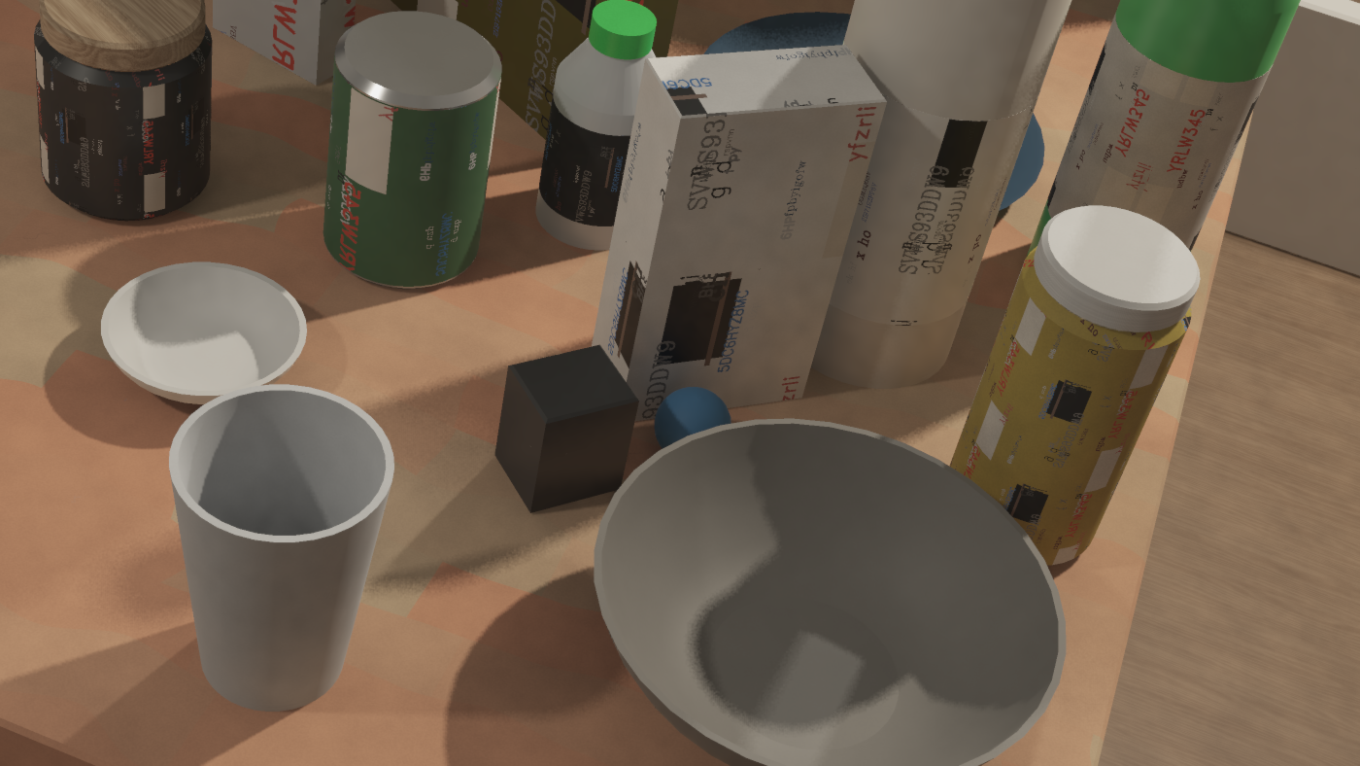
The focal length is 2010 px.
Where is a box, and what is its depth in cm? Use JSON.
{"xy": [734, 221], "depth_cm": 83.6}
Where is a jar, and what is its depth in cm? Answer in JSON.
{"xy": [1076, 371], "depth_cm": 79.6}
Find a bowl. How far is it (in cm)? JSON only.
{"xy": [203, 330], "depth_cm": 89.1}
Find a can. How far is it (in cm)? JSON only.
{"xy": [409, 148], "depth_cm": 88.1}
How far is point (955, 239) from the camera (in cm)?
89.1
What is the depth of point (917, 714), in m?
0.797
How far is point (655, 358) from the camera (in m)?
0.876
